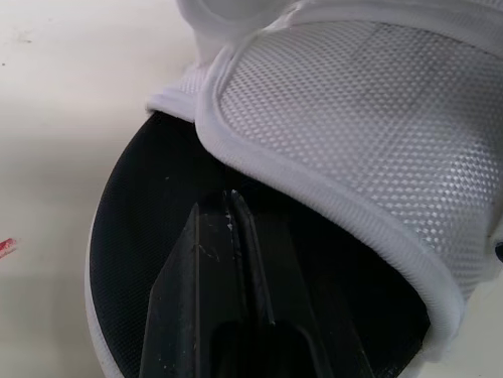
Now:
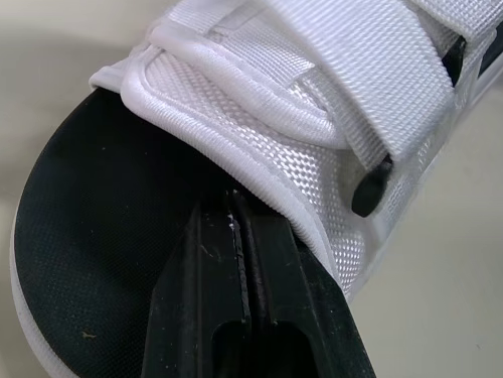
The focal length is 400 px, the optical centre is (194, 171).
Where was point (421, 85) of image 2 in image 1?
out of view
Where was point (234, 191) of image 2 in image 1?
on the gripper
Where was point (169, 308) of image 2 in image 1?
on the gripper
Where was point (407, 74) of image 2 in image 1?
out of view
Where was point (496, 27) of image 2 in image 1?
out of view
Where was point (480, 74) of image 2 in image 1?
out of view
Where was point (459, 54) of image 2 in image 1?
out of view
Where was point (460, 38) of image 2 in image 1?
out of view
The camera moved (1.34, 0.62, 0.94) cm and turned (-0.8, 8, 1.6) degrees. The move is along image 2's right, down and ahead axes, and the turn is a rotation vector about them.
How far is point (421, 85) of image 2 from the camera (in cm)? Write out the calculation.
Match in image 1: out of view, so can't triangulate
Depth ~ 8.4 cm
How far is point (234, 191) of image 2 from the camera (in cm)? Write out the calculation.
Match in image 1: it moves with the camera, so can't triangulate
Depth ~ 8.6 cm
